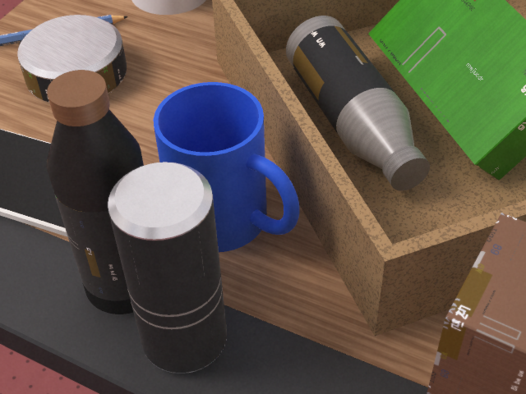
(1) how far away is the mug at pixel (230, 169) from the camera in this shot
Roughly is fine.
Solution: Approximately 0.50 metres.
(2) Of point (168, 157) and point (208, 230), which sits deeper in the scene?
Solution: Point (168, 157).
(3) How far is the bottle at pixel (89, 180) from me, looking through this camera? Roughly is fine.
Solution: Approximately 0.43 metres.
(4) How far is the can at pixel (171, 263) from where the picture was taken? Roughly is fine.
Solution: Approximately 0.41 metres.
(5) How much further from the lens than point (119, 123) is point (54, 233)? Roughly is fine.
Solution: Approximately 0.13 metres.
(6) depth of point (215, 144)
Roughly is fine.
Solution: Approximately 0.57 metres.
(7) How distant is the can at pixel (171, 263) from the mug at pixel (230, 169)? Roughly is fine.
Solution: Approximately 0.11 metres.
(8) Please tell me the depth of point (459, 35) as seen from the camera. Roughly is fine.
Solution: Approximately 0.61 metres.
